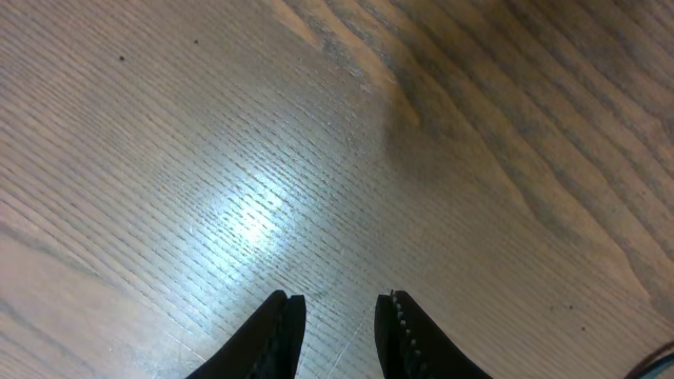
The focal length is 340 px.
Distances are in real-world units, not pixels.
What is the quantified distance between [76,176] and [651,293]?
1.061ft

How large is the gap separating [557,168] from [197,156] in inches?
7.31

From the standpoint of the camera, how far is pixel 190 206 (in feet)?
0.622

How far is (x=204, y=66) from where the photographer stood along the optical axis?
16.9 centimetres

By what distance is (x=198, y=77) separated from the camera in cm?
17.1

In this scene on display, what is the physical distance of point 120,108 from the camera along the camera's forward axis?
0.583 feet

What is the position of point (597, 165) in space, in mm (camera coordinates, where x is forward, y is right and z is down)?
(169, 129, -12)

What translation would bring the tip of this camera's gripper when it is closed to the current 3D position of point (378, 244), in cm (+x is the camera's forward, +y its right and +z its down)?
(9.3, 2.2, -0.4)

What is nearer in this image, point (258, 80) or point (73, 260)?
point (258, 80)

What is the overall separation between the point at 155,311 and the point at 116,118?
0.117 meters

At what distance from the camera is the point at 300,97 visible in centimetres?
17.0

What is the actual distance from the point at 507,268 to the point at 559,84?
97 millimetres

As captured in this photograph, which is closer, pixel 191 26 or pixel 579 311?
pixel 191 26

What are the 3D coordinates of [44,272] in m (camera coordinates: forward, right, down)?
(0.208, -0.181, 0.050)

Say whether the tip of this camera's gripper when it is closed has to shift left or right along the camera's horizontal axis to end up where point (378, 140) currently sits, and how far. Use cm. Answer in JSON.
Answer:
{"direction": "right", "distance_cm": 2.1}

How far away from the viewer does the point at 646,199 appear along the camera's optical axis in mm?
171

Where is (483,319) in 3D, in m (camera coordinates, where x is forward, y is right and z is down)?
(0.195, 0.083, 0.074)

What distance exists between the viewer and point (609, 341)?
0.194 meters

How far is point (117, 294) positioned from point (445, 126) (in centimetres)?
21.6

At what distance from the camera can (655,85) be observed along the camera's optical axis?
0.517 ft

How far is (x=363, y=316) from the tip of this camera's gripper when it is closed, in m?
0.114

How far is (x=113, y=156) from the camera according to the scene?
0.607 ft

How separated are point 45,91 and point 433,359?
0.733 ft

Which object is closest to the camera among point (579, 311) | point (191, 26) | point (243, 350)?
point (243, 350)

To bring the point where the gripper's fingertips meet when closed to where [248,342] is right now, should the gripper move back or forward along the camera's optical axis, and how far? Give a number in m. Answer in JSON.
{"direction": "back", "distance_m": 0.031}

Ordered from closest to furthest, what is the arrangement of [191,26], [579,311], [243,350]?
[243,350]
[191,26]
[579,311]
